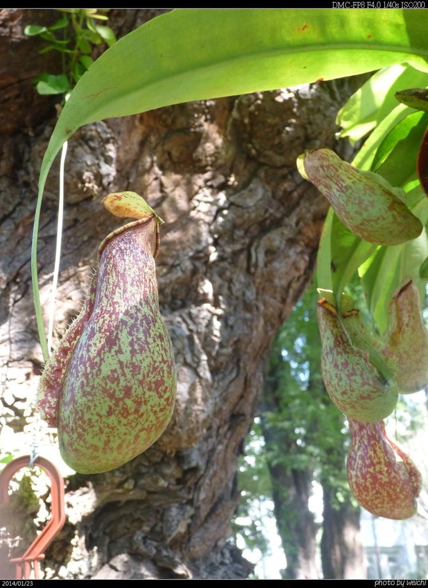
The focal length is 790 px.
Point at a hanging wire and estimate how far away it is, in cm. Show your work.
Position in the image: (58, 248)
Endpoints: (49, 354), (65, 143)
Apparent span = sqrt((65 - 49)**2 + (354 - 143)**2) = 212 px
Real span ~ 13.0 cm
Depth = focal length * real span / apparent span = 790 * 13.0 / 212 = 48.4 cm
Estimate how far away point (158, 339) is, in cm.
46.9
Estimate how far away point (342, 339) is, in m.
0.526
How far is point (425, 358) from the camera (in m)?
0.561
